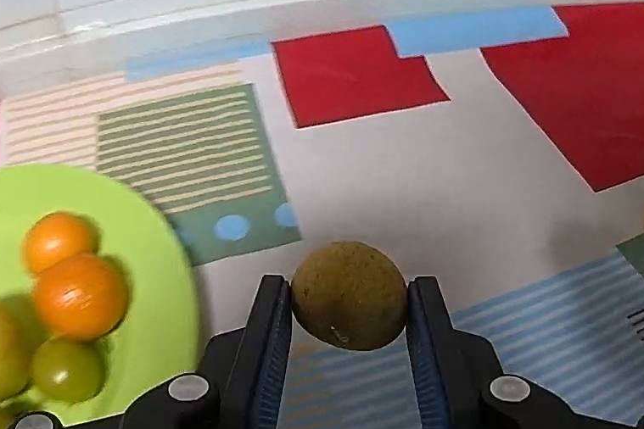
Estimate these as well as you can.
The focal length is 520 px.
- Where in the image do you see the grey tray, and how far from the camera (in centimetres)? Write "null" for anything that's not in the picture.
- null
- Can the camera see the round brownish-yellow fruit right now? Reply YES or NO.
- YES
